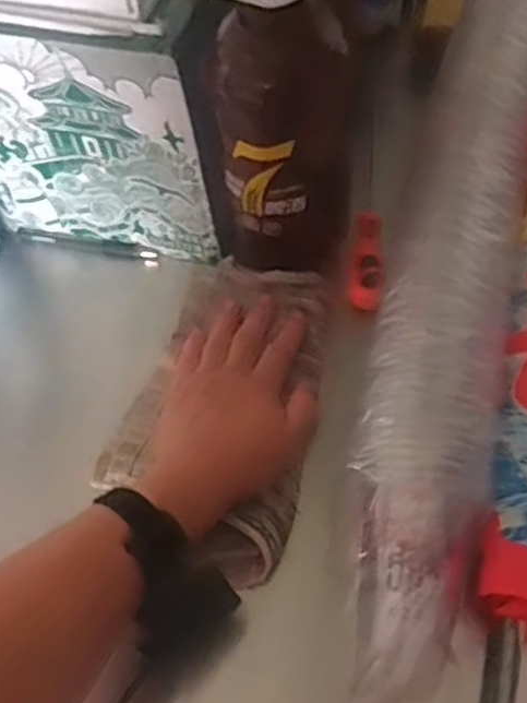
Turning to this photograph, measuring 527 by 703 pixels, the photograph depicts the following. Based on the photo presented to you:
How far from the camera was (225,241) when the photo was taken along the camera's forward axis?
0.622 m

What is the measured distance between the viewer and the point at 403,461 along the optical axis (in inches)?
17.73

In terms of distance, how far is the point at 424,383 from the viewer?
0.469 meters

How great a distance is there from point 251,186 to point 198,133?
0.168 feet

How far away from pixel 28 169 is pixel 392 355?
342mm

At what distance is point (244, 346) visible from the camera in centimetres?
57.4

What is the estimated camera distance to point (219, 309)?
0.604 meters

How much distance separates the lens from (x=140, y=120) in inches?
21.52

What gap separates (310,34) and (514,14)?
9.44 inches

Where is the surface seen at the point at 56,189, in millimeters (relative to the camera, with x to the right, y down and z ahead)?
(-169, -130, 632)

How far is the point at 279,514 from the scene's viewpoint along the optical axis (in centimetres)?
49.6

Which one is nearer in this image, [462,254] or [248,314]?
[462,254]

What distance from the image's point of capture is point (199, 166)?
564mm

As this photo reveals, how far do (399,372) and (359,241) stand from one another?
0.187 m

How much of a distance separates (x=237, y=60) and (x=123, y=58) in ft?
0.255

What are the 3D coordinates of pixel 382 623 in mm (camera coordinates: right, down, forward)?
(70, 160, 410)

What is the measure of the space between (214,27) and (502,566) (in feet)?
1.273

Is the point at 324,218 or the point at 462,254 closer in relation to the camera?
the point at 462,254

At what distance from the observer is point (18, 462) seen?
3.343 ft

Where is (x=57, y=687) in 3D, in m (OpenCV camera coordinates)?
(-0.101, 0.165, 0.348)
